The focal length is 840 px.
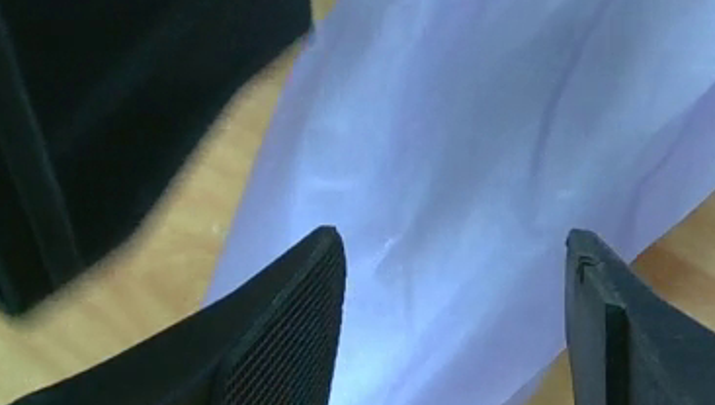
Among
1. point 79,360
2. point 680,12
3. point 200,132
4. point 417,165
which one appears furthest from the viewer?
point 79,360

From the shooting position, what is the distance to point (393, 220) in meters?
0.24

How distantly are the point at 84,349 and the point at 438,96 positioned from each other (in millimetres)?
181

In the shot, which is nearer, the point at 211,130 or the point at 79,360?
the point at 211,130

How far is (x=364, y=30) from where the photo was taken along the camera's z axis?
25.5 cm

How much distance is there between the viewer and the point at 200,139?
15.0 cm

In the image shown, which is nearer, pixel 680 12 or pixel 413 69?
pixel 680 12

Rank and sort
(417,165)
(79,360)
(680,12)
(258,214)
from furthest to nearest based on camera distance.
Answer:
(79,360)
(258,214)
(417,165)
(680,12)

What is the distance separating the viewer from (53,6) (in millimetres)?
122

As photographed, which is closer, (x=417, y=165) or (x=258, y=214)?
(x=417, y=165)

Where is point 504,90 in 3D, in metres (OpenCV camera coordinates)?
(0.043, -0.032, 0.239)

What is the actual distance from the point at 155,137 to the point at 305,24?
0.04 m

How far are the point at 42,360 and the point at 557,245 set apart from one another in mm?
217

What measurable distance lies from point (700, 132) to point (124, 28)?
13.8cm

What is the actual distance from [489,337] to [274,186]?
82 mm

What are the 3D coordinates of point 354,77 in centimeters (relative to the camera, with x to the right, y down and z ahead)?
(0.0, -3.8, 25.3)

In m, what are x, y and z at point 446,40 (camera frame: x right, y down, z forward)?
(0.026, -0.048, 0.243)

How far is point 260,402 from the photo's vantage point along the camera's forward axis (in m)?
0.10

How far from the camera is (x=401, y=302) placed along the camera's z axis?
24.4cm

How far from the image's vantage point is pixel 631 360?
90 mm

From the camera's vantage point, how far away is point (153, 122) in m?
0.14

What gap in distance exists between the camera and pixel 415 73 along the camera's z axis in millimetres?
247

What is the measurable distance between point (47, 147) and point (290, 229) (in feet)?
0.48
